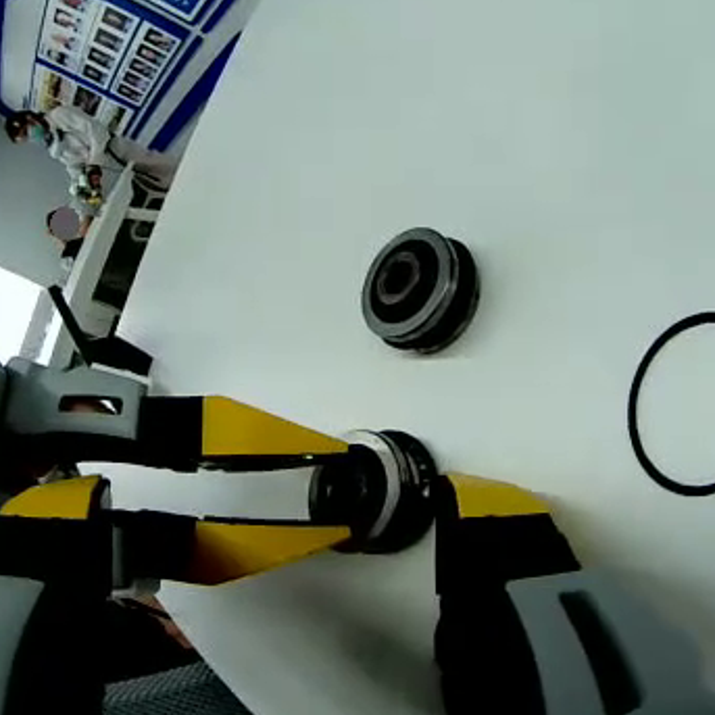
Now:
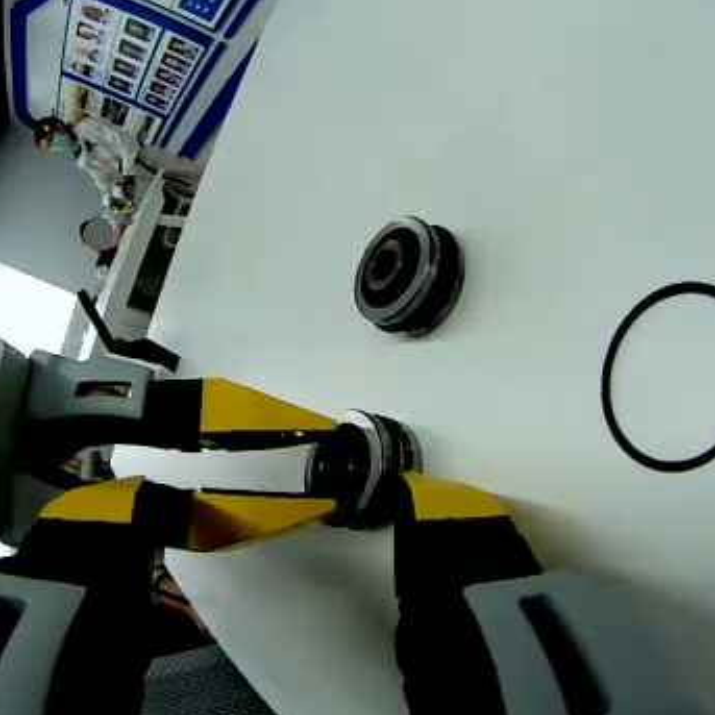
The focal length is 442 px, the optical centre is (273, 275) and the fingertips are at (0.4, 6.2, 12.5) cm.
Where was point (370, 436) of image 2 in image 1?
[384, 458]
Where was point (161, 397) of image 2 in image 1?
[156, 415]
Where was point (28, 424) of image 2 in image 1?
[6, 439]
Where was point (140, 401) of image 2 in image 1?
[133, 419]
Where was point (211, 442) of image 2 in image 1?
[210, 464]
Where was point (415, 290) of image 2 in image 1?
[434, 307]
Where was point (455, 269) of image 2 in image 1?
[471, 286]
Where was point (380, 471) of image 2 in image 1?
[398, 495]
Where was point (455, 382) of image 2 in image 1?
[472, 399]
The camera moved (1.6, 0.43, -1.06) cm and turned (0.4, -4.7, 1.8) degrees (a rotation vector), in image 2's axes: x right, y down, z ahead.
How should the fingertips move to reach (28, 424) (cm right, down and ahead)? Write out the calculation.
Match in image 1: (6, 439)
Lens distortion: too large to triangulate
Depth ≈ 15.0 cm
Right of the camera ≈ -9.8 cm
Down from the camera ≈ 6.0 cm
From the fingertips = (right, down, depth) − fingertips = (-9.8, 6.0, 15.0) − (0.4, 6.2, 12.5) = (-10.2, -0.2, 2.5) cm
Would closing now pinch that exact spot? no
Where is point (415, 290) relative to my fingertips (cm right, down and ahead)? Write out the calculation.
Match in image 1: (434, 307)
Lens distortion: small
Corrected for the turn = (434, 307) rotated by (-0.4, 4.7, -1.8) degrees = (478, 305)
Shift in x = 478 − 415 = 63 px
Pixels from centre = 478 − 273 = 205 px
Depth = (focal length × move right − pixels from centre × move ahead) ÷ shift = (442 × 1.6 − 205 × (-1.06)) ÷ 63 = (707.2 − (-217.3)) ÷ 63 = 924.5 ÷ 63 = 14.7 cm
Right of the camera ≈ 4.9 cm
Down from the camera ≈ 0.5 cm
From the fingertips = (right, down, depth) − fingertips = (4.9, 0.5, 14.7) − (0.4, 6.2, 12.5) = (4.5, -5.7, 2.2) cm
Would closing now pinch that exact spot? no
